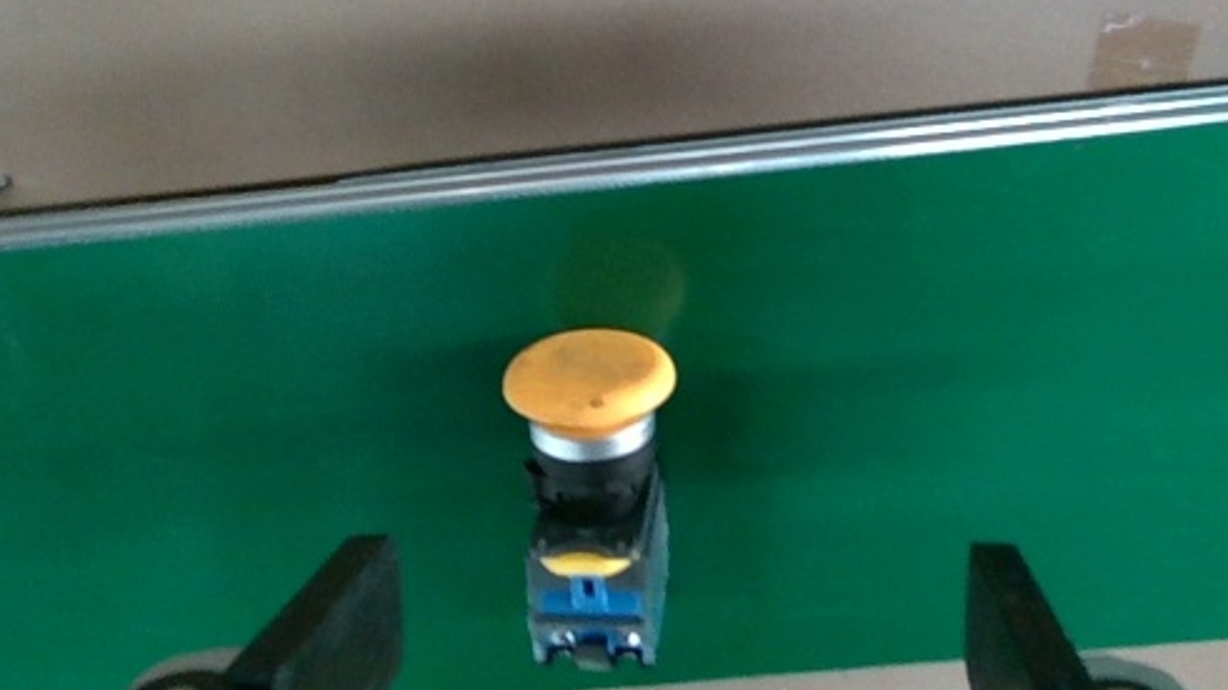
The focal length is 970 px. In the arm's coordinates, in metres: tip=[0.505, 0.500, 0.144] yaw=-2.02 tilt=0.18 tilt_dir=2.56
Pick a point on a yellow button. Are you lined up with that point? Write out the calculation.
Yellow button: at (586, 381)
Where the gripper would land: (717, 361)
Error right in the image ≈ -0.029 m
Error up in the image ≈ 0.004 m
Image right, in the arm's axes = (cos(yaw), sin(yaw)) = (cos(-2.02), sin(-2.02)) = (-0.434, -0.901)
Image up, in the arm's axes = (-sin(yaw), cos(yaw)) = (0.901, -0.434)
Move = error right × image right + error up × image up = -0.029 × (-0.434, -0.901) + 0.004 × (0.901, -0.434) = (0.016, 0.024) m
Target = tip + move = (0.505, 0.500) + (0.016, 0.024) = (0.521, 0.524) m
Length of the move = √(0.016² + 0.024²) = 0.029 m
Lined up (within 0.02 m)? 0.029 ≥ 0.02, so no
